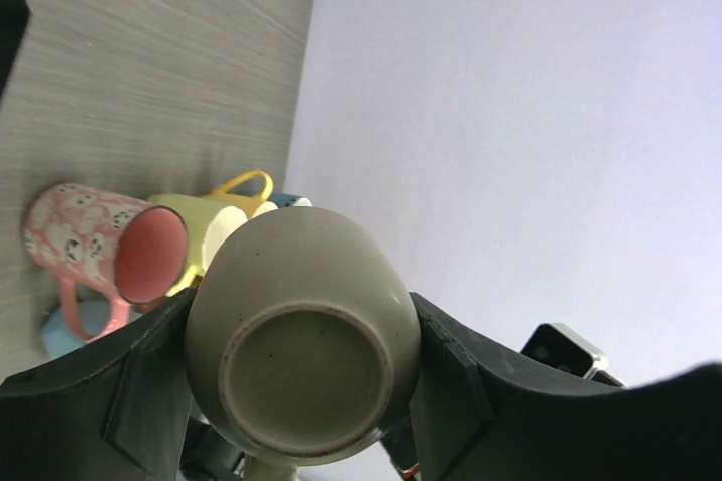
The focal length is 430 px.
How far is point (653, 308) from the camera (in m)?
0.617
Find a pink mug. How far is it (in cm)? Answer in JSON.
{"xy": [103, 237], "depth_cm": 33.8}
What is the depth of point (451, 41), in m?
0.684
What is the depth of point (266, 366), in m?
0.098
